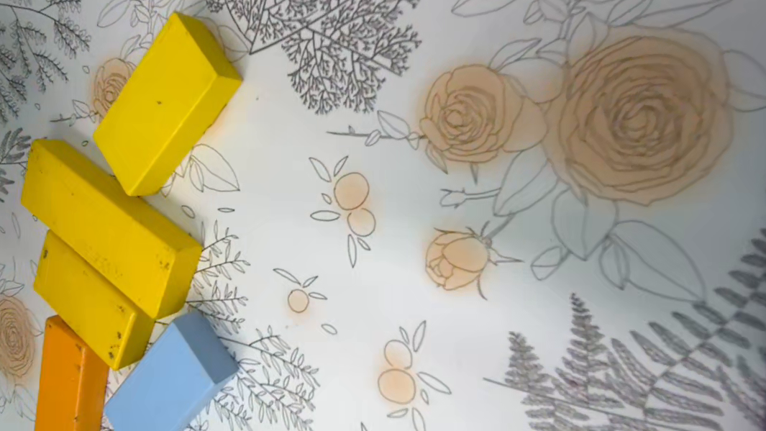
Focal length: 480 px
### The short yellow block near (183, 82) — how long is it (m)? Tell me briefly.
close to 0.063 meters

### Before I do anything, I need to know how wide the short yellow block near (183, 82) is. [m] Tell me briefly.
I'd estimate 0.034 meters.

### Let me know the depth of the short yellow block near (183, 82). [m] Tell me briefly.
0.168 meters from the camera.

